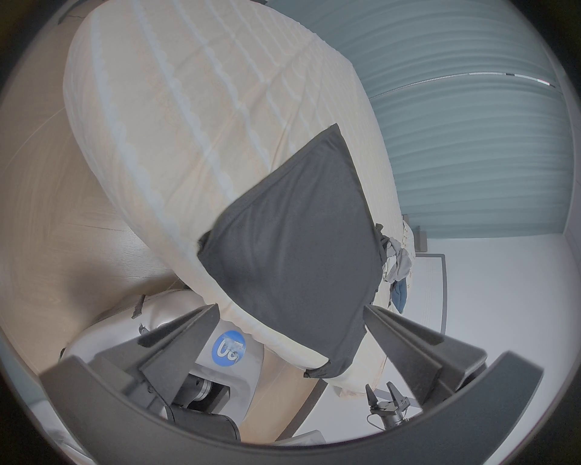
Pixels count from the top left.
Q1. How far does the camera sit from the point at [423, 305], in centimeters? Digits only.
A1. 106.9

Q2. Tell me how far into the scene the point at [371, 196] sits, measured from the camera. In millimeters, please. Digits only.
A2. 569

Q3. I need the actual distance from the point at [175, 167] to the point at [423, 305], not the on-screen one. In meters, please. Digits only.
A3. 1.765

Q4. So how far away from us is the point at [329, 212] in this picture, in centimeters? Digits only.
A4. 31.5

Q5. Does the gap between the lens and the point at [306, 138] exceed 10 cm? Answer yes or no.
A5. Yes

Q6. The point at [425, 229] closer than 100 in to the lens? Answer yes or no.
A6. Yes

